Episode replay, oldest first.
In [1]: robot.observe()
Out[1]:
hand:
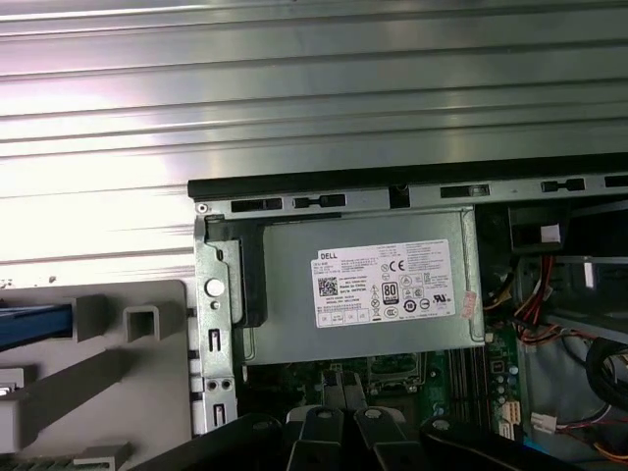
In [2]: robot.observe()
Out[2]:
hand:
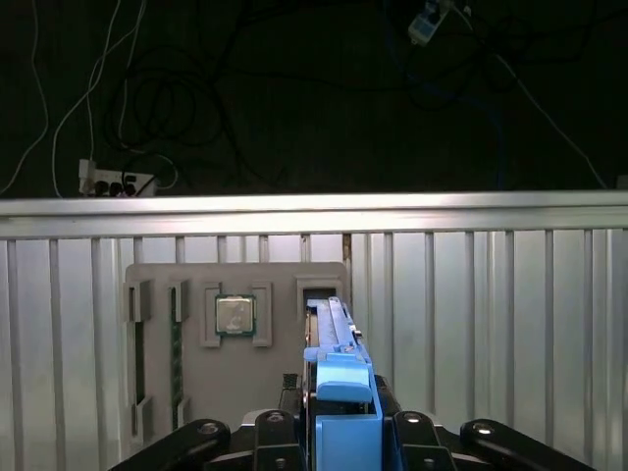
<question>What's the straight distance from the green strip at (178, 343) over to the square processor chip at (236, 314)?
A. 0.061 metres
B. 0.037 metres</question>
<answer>A</answer>
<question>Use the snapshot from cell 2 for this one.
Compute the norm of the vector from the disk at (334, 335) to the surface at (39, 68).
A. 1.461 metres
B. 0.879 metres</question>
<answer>A</answer>
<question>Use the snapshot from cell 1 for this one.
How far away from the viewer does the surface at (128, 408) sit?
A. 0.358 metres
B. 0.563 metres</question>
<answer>A</answer>
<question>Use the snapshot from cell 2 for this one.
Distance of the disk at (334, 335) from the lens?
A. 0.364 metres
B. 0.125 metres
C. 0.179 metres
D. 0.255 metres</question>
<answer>C</answer>
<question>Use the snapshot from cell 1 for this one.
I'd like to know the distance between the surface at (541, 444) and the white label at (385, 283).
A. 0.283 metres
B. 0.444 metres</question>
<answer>A</answer>
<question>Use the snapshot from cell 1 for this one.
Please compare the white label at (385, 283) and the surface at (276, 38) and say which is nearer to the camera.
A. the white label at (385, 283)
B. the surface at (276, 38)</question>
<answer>A</answer>
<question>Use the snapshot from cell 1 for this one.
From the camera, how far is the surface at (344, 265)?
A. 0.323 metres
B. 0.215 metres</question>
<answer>B</answer>
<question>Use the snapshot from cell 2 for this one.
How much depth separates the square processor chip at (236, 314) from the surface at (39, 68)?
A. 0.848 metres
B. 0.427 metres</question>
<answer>A</answer>
